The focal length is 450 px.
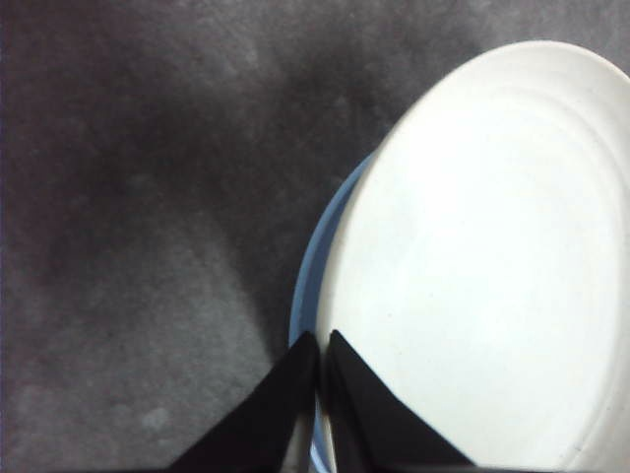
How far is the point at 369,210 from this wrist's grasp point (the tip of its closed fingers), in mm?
41

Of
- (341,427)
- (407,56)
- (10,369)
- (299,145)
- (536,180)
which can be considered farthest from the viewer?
(407,56)

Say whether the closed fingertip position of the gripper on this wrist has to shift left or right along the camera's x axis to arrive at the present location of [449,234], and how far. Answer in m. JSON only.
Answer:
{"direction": "right", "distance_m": 0.042}

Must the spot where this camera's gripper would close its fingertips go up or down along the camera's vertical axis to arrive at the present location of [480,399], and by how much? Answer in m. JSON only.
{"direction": "down", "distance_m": 0.029}

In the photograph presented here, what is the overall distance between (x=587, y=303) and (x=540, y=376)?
4.3 centimetres

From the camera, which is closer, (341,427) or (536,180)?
(341,427)

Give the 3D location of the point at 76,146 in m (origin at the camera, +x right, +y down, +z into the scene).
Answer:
(-0.090, -0.033, 0.164)

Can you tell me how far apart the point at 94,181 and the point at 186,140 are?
3.8cm

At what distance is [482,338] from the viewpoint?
162 millimetres

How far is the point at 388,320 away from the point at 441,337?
0.024 m

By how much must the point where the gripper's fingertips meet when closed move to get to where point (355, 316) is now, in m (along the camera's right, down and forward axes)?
(0.009, -0.006, 0.011)

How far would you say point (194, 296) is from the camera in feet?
0.590

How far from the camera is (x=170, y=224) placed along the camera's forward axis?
177 millimetres

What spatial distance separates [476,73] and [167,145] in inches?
4.57

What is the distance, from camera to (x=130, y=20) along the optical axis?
6.79 inches

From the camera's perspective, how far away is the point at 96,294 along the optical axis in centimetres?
16.5

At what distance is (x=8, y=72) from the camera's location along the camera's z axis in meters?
0.156

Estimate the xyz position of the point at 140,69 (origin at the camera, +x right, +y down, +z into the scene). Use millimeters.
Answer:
(-70, -65, 174)

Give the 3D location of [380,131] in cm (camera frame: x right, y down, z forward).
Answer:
(2.8, -5.2, 21.8)

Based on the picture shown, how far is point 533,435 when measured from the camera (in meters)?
0.179

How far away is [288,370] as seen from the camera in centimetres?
9.9

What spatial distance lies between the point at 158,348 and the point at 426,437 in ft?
0.422

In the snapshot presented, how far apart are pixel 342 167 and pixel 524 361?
0.112 m

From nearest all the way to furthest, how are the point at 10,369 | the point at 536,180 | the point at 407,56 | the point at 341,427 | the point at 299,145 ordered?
the point at 341,427 < the point at 10,369 < the point at 536,180 < the point at 299,145 < the point at 407,56

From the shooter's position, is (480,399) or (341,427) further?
(480,399)

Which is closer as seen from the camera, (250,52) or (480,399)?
(480,399)

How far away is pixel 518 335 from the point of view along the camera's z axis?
17.3cm
